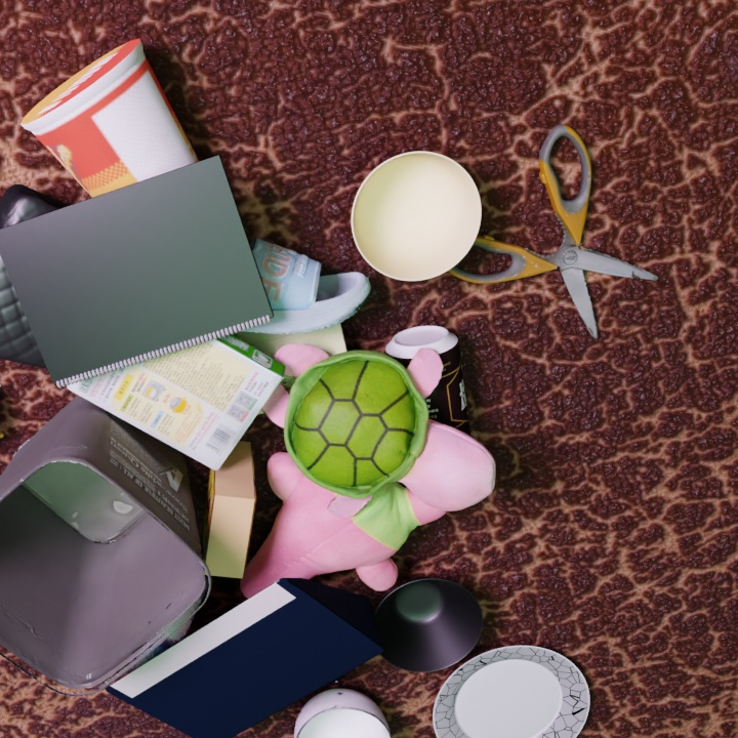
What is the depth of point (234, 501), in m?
0.938
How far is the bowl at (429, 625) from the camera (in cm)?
105.9
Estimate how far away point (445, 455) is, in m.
0.848
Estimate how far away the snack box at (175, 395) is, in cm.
88.2
